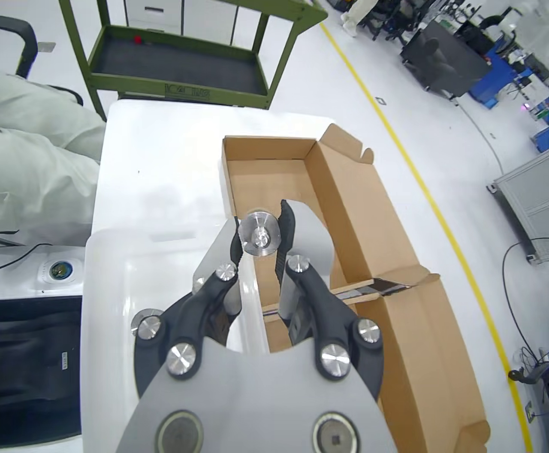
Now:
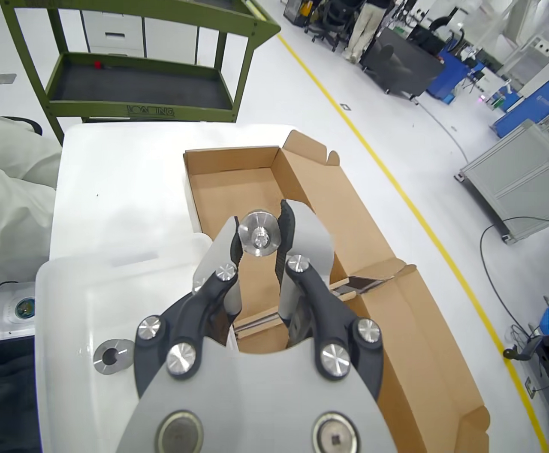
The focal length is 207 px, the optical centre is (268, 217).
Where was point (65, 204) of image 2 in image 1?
[109, 177]
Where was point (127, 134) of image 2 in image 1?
[168, 114]
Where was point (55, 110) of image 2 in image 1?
[95, 83]
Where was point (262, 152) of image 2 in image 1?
[298, 143]
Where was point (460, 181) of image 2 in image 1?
[491, 192]
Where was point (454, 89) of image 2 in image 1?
[498, 94]
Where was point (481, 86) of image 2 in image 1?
[526, 94]
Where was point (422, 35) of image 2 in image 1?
[471, 33]
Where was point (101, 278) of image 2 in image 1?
[139, 251]
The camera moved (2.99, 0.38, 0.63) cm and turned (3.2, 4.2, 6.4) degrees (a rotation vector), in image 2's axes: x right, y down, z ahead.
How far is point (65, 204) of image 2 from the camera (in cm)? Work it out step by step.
Same point in image 1: (109, 177)
Lens distortion: too large to triangulate
Depth ~ 34.8 cm
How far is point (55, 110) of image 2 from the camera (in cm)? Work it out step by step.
Same point in image 1: (95, 83)
Lens distortion: too large to triangulate
Depth ~ 61.0 cm
